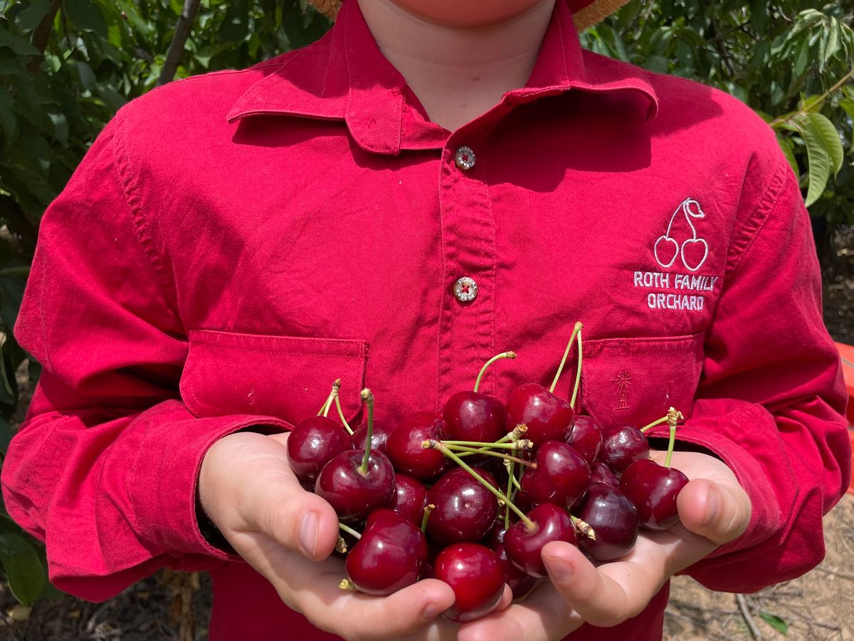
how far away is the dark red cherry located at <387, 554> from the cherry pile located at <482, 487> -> 70 mm
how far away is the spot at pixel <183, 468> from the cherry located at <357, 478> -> 114 mm
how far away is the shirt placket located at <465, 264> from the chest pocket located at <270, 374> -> 127 mm
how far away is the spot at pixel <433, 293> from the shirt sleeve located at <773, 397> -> 224 mm
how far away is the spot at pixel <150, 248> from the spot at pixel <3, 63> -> 271 mm
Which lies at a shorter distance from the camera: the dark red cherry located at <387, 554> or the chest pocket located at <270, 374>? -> the dark red cherry
